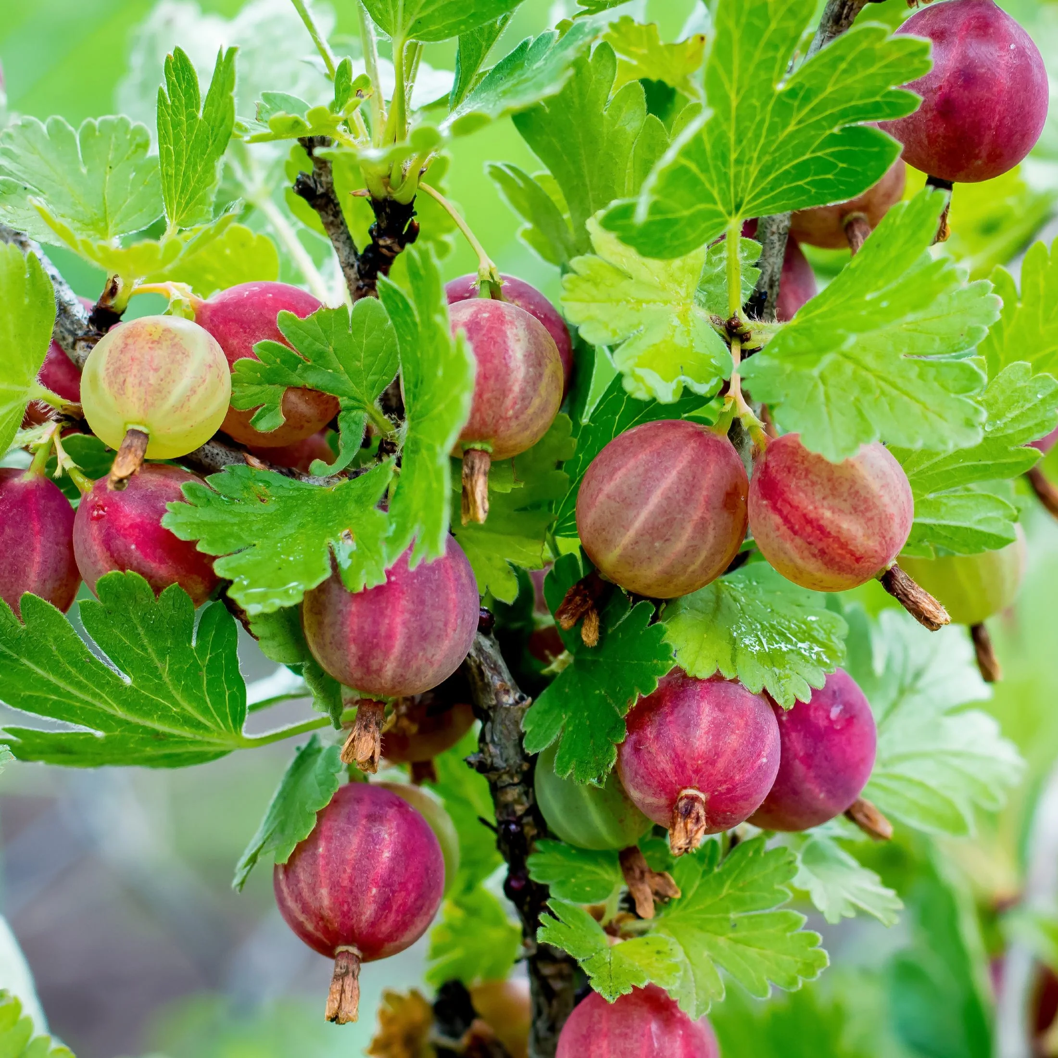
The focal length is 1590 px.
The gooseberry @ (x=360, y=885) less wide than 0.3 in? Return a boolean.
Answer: False
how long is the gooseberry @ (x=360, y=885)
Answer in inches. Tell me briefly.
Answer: The longest visible dimension of the gooseberry @ (x=360, y=885) is 1.0 in.
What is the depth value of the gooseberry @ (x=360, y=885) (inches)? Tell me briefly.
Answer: The gooseberry @ (x=360, y=885) is at a depth of 6.6 in.
